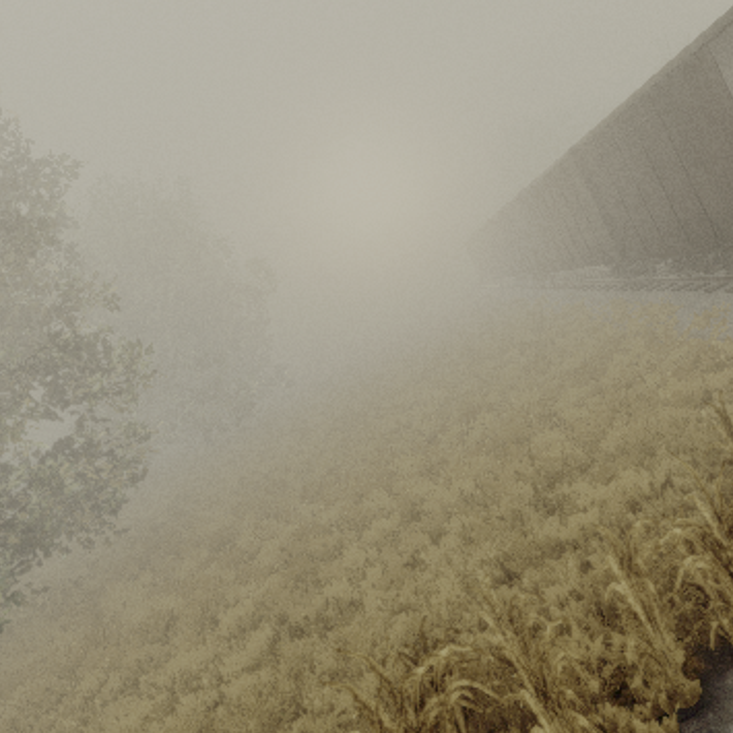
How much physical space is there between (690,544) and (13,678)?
1299 cm

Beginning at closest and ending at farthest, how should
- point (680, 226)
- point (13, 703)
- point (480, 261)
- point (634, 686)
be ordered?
point (634, 686), point (13, 703), point (680, 226), point (480, 261)

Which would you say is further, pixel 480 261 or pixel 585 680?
pixel 480 261

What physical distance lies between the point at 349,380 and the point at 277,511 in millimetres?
22218

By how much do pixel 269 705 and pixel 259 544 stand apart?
6.91 metres

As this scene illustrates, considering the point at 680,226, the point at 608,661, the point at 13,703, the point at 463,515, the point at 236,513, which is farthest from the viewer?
the point at 236,513

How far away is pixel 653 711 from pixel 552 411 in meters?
8.47

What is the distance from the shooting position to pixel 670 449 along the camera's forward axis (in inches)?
356

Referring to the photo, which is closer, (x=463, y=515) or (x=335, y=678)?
(x=335, y=678)

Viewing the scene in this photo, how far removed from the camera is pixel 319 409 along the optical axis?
103 ft

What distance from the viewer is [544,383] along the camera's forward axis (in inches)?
623

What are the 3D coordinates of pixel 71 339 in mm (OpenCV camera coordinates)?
(-6516, -731, 15667)

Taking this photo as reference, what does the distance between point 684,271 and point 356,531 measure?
1105cm

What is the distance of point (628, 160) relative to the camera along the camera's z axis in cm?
1452

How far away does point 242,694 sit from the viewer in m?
8.47

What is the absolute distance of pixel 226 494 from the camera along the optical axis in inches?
869

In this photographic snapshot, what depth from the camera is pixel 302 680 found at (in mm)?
8031

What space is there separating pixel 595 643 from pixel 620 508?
244 centimetres

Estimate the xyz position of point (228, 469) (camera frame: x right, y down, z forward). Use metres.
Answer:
(-5.28, 3.85, 27.67)

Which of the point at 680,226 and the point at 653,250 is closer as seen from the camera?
the point at 680,226

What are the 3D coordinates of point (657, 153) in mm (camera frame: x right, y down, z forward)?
(6194, -4515, 12968)

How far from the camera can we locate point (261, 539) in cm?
1469
